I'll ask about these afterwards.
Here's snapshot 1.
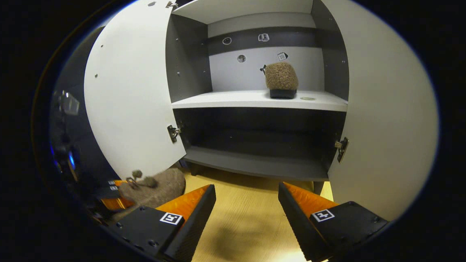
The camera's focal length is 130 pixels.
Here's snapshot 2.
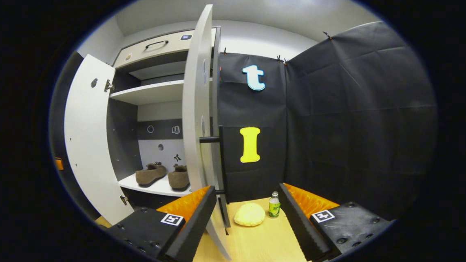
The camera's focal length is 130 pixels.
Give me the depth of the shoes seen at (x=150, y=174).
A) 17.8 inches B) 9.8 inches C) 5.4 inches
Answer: A) 17.8 inches
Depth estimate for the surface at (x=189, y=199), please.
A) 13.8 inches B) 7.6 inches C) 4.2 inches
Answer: C) 4.2 inches
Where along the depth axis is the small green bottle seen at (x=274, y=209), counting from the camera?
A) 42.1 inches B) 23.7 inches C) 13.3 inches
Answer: B) 23.7 inches
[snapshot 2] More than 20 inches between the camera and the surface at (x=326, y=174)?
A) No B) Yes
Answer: B) Yes
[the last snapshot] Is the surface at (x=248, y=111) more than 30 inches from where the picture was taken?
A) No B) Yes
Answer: B) Yes
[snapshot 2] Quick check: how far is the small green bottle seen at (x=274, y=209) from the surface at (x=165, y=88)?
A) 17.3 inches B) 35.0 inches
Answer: B) 35.0 inches
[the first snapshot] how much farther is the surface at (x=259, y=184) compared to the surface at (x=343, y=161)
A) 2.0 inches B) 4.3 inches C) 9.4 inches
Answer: C) 9.4 inches
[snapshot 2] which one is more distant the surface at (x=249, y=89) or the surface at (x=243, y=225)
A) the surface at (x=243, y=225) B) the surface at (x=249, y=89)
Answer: B) the surface at (x=249, y=89)
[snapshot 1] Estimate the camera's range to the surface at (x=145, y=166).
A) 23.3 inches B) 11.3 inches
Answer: B) 11.3 inches
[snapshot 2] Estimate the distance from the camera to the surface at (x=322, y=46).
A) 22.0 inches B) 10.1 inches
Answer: A) 22.0 inches
